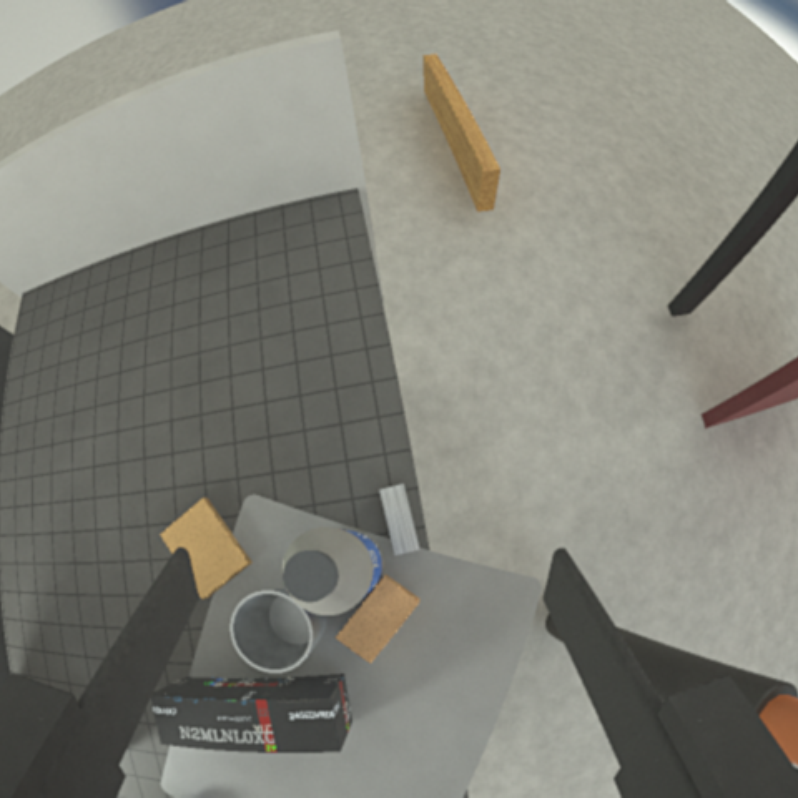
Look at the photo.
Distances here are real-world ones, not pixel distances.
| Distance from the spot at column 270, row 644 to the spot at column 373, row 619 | 3.7 inches |
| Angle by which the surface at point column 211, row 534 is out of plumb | 90° |
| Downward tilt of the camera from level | 72° |
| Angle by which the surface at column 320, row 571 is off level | 0° |
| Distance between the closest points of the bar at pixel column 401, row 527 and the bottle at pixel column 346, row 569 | 0.5 inches |
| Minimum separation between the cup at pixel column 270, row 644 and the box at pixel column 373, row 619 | 0.4 inches |
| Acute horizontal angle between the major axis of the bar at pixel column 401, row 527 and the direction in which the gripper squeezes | 77° |
